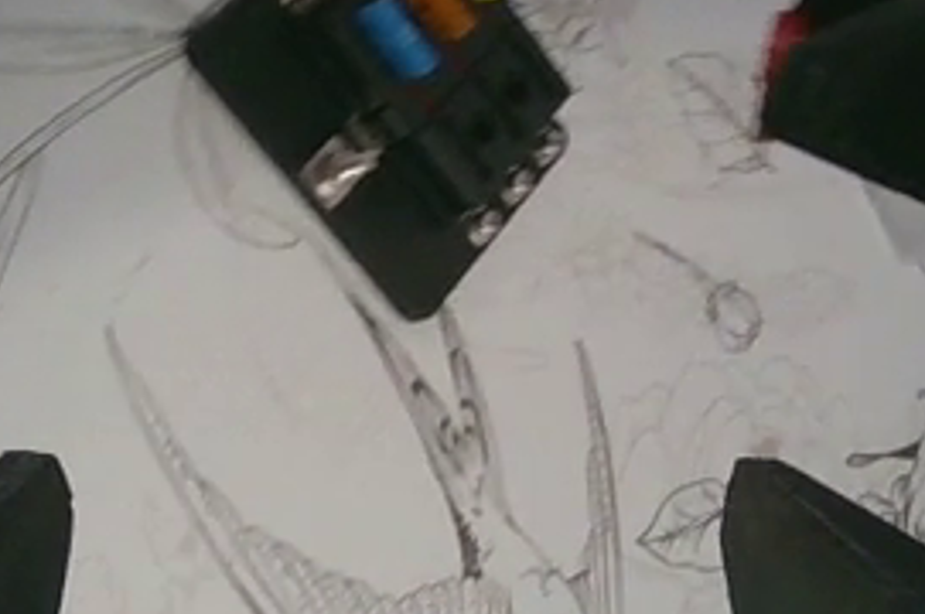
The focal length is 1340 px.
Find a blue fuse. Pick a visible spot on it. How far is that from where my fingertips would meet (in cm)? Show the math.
Where the fingertips would meet: pixel (351, 483), depth ~ 15.0 cm
Blue fuse: pixel (401, 46), depth ~ 29.3 cm
Forward = object depth - fingertip depth = 29.3 - 15.0 = 14.3 cm
Right of the fingertips ~ 0.5 cm
Down from the fingertips ~ -7.8 cm
Total distance = sqrt(forward**2 + right**2 + down**2) = sqrt(14.3**2 + 0.5**2 + (-7.8)**2) = 16.3 cm
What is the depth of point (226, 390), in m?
0.295
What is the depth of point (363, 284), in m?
0.317
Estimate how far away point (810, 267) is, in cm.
41.0
